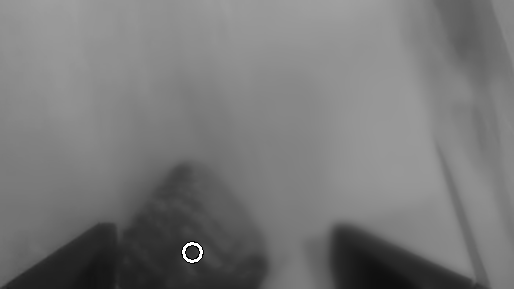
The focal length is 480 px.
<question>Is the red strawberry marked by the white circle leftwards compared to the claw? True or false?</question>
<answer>True</answer>
